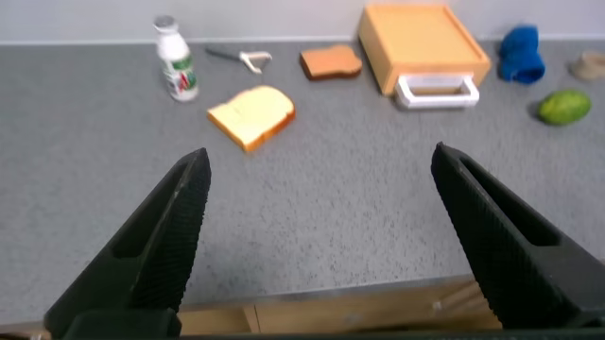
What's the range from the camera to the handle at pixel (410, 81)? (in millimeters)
It's roughly 570 mm from the lens.
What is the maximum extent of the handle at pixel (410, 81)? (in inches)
It's 6.0 in long.
